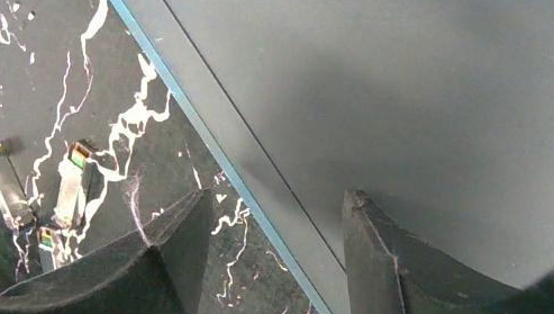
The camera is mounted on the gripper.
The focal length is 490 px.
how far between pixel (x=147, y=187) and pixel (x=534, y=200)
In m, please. 0.194 meters
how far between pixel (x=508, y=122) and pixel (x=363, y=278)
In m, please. 0.057 meters
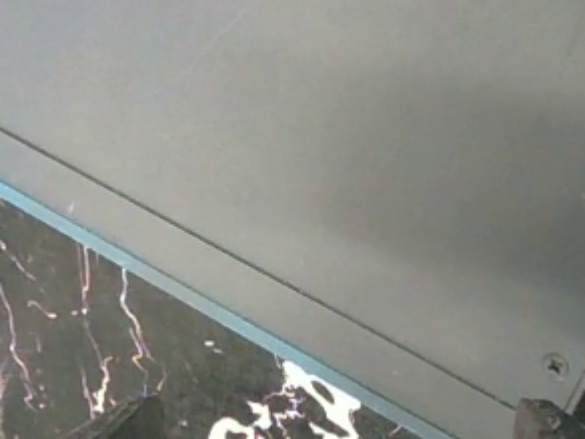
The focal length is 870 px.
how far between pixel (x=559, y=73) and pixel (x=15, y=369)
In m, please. 0.265 meters
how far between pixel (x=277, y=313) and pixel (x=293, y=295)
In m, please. 0.008 meters
